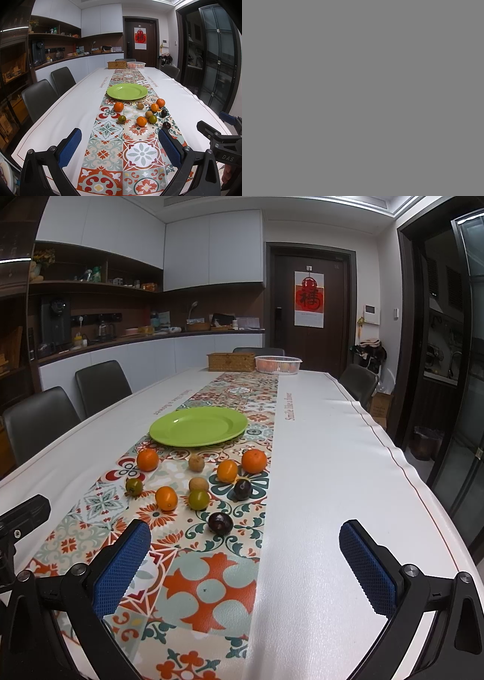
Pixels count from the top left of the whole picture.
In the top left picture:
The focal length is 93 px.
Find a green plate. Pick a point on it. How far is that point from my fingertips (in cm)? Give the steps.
Where the fingertips would meet: at (119, 126), depth ≈ 13.1 cm
Green plate: at (127, 91), depth ≈ 52.7 cm
Ahead = object depth - fingertip depth = 52.7 - 13.1 = 39.6 cm
Right of the fingertips ≈ 4.4 cm
Down from the fingertips ≈ -9.8 cm
Straight-line distance = sqrt(ahead^2 + right^2 + down^2) = sqrt(39.6^2 + 4.4^2 + (-9.8)^2) = 41.0 cm
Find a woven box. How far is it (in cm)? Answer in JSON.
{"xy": [116, 65], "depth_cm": 119.1}
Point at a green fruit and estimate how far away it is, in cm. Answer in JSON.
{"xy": [153, 119], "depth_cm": 29.2}
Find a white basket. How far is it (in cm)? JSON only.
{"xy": [136, 65], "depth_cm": 115.3}
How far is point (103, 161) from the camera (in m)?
0.192
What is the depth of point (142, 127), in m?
0.289
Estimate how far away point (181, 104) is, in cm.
39.6
